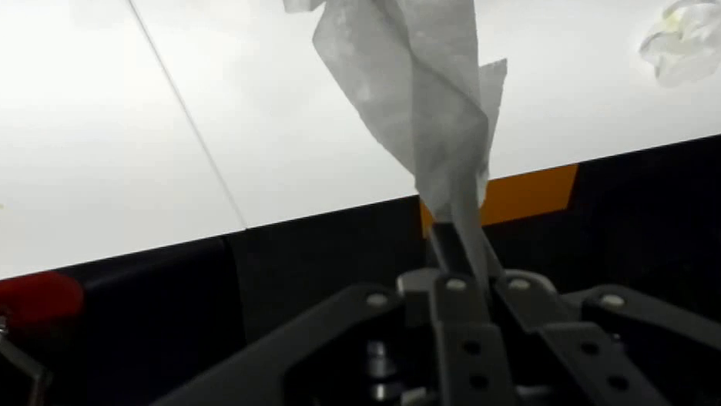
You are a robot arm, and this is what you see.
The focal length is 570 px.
[request] I need to know which of pixel 504,104 and pixel 278,295 is farther from the camera.
[reply] pixel 278,295
[request] Tell me if pixel 275,238 is beyond 300 cm from the camera.
[reply] nope
[request] Is pixel 541,297 or is pixel 16,190 the farther one from the camera?
[reply] pixel 16,190
[request] depth from camera for pixel 312,110
Use cm.
[reply] 72 cm
